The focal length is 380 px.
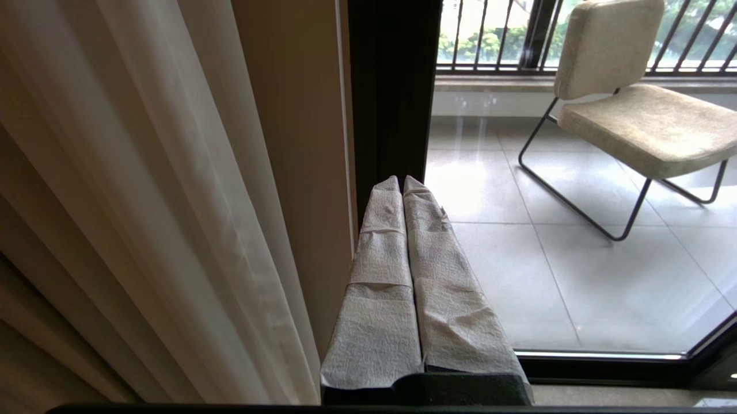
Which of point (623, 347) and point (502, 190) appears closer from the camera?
point (623, 347)

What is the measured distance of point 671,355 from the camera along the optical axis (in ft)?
3.712

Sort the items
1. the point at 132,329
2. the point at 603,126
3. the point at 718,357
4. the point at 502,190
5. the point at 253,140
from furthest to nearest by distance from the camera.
the point at 502,190 → the point at 603,126 → the point at 718,357 → the point at 132,329 → the point at 253,140

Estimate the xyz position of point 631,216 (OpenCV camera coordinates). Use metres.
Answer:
(1.034, -0.013, 1.498)

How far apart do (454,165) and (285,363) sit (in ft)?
4.941

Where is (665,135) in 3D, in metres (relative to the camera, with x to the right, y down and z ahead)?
(1.120, -0.325, 1.430)

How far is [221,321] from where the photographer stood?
1.562ft

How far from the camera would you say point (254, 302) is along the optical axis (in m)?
0.481

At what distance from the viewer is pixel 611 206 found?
1705mm

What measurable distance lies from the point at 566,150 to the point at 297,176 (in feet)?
6.045

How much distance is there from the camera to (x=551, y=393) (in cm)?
108.7

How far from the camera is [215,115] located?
0.338 metres

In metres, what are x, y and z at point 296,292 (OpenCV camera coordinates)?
(-0.117, 0.114, 0.583)

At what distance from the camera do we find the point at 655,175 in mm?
1327

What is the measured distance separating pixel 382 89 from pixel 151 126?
334 millimetres

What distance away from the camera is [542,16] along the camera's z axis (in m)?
1.918

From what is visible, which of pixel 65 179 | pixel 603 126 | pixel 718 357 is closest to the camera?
pixel 65 179

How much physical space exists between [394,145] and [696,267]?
152.2 centimetres

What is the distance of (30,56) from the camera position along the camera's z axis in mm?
242

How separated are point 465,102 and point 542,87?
40.6 centimetres

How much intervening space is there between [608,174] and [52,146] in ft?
6.506

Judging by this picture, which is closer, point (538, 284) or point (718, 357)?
point (718, 357)

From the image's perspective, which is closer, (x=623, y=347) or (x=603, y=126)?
(x=623, y=347)
